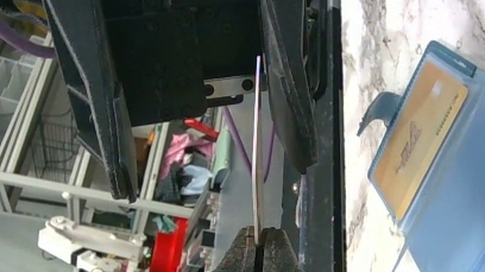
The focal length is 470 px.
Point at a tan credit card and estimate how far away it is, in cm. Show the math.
Location: (428, 114)
Edge pixels: (385, 199), (448, 73)
Size in the image = √((448 - 385)² + (199 - 73)²) = 141 px
Physical size ≈ 8.7 cm
Depth = focal length · physical size / size in the image = 470 · 8.7 / 141 = 29.0 cm
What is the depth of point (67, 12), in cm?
16.8
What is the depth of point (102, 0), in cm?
20.0
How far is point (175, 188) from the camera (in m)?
2.21
